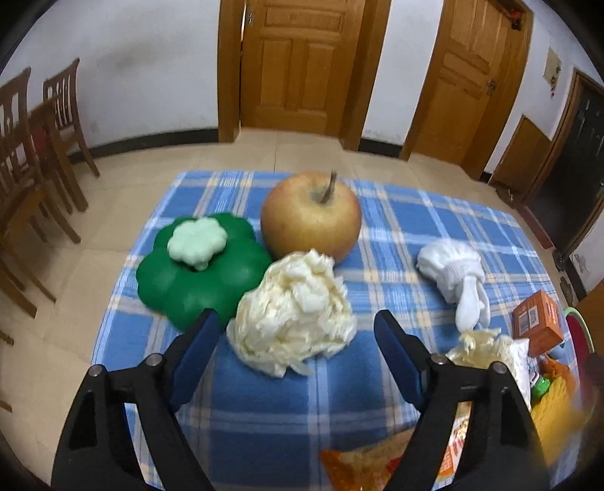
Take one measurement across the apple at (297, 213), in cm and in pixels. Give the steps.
True span: about 6.5 cm
Edges: (261, 211), (361, 219)
Span in the image = sqrt((361 - 261)^2 + (219 - 211)^2) = 100 px
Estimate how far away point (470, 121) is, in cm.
144.6
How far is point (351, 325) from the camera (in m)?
0.117
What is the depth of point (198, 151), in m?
1.372
